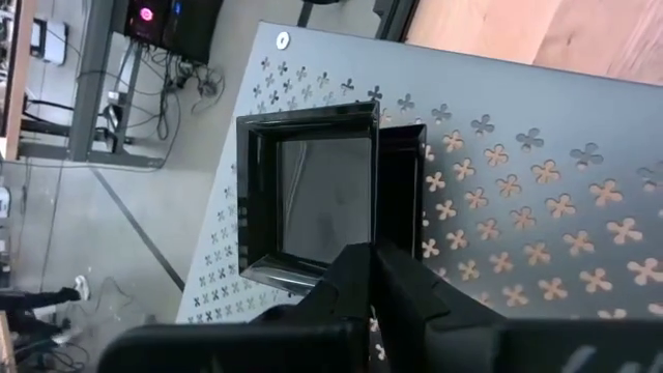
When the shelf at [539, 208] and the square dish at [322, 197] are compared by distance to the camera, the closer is the shelf.
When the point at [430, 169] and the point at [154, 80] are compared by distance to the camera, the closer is the point at [430, 169].
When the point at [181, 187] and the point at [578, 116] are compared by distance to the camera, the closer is the point at [578, 116].
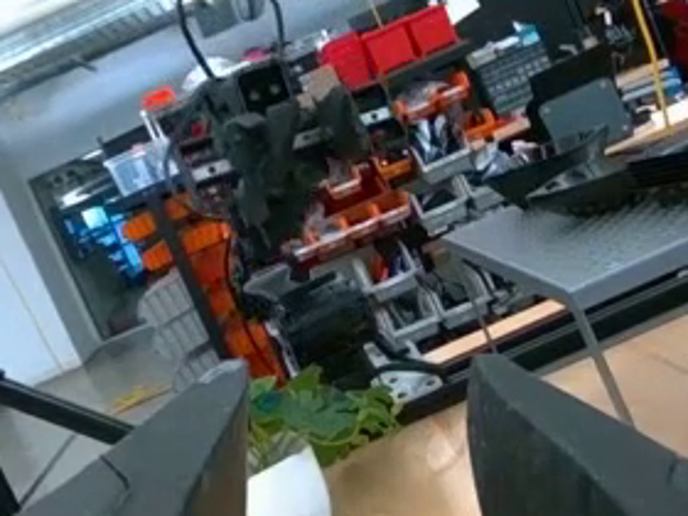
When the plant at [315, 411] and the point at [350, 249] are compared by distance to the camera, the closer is the plant at [315, 411].
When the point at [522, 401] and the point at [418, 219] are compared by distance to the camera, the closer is the point at [522, 401].
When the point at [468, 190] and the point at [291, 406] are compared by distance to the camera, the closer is the point at [291, 406].
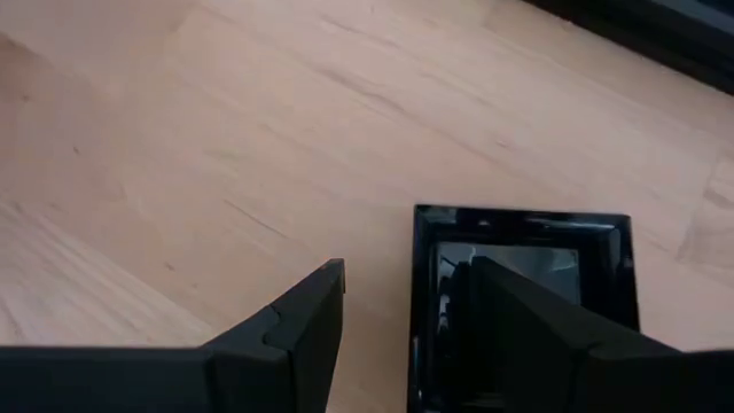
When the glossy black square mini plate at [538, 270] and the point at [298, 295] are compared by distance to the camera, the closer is the point at [298, 295].
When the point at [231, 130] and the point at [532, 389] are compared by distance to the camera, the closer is the point at [532, 389].
